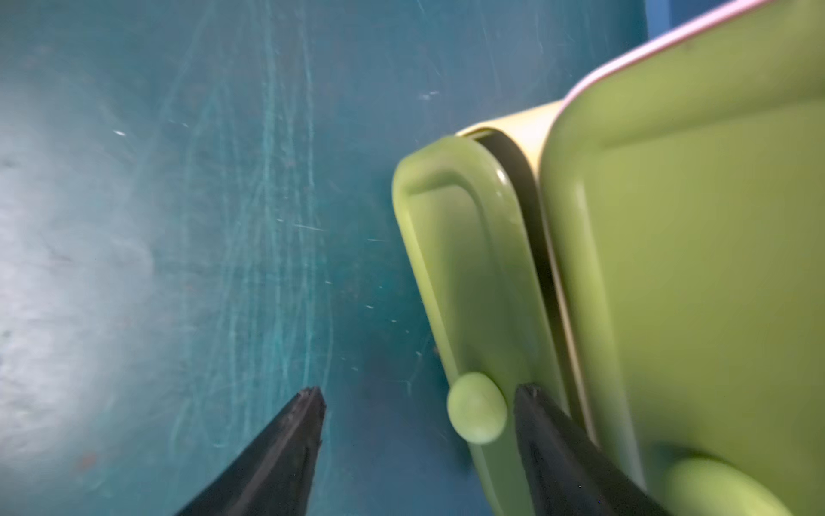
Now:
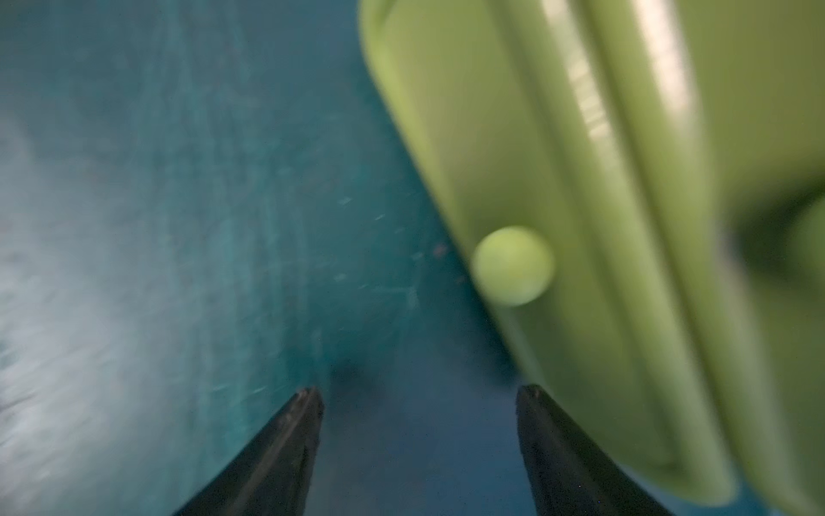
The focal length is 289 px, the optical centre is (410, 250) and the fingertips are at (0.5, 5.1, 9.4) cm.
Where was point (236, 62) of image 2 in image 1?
[307, 196]
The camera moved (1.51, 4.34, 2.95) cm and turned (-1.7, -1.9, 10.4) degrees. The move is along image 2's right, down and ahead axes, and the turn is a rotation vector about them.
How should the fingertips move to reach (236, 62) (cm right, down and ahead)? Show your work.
Same point in image 1: (307, 196)
Lens distortion: small
Corrected for the turn = (307, 196) rotated by (1.7, 1.9, -10.4) degrees = (308, 206)
Parallax in y = 206 - 62 = 144 px
Pixels from centre = 206 - 250 = -44 px
Depth = (focal length * move down - pixels from centre * move ahead) / parallax = (289 * 4.34 - (-44) * 2.95) / 144 = (1254.26 - (-129.8)) / 144 = 1384.06 / 144 = 9.6 cm
Right of the camera ~ -5.8 cm
Down from the camera ~ -5.8 cm
Offset = (right, down, depth) - fingertips = (-5.8, -5.8, 9.6) - (0.5, 5.1, 9.4) = (-6.3, -10.9, 0.2) cm
Between the fingers? no
